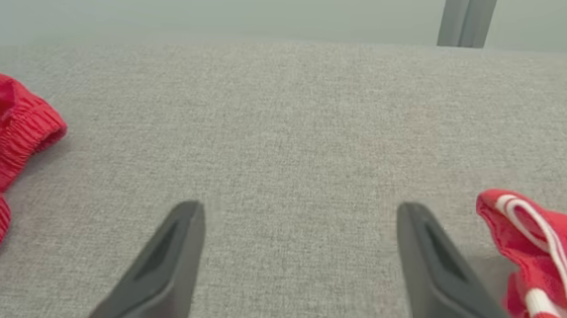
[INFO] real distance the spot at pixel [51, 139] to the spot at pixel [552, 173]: 27.8 centimeters
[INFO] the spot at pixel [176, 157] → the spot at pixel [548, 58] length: 31.6 centimeters
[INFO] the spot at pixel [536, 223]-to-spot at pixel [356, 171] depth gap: 8.9 centimeters
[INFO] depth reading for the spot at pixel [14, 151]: 25.3 centimeters
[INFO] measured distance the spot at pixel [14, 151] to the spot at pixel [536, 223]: 24.7 centimeters
